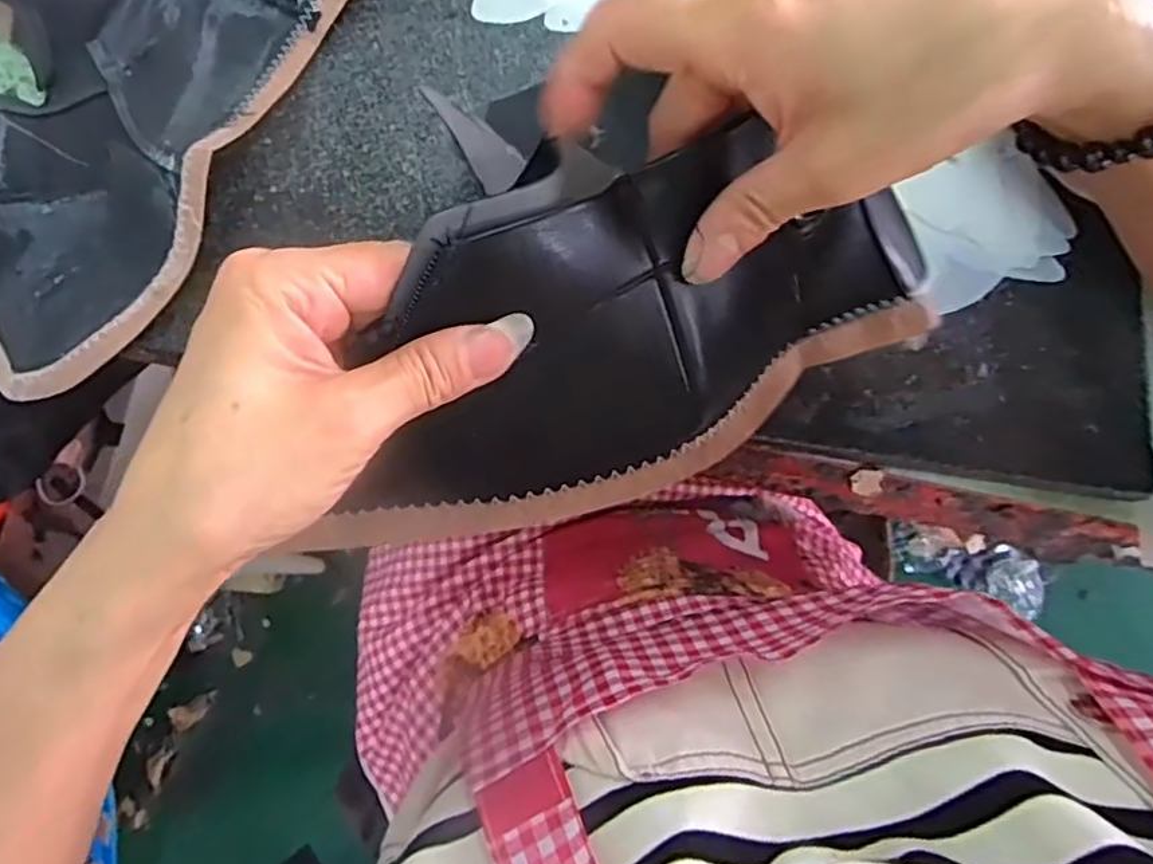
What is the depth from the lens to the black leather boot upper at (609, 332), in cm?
25.8
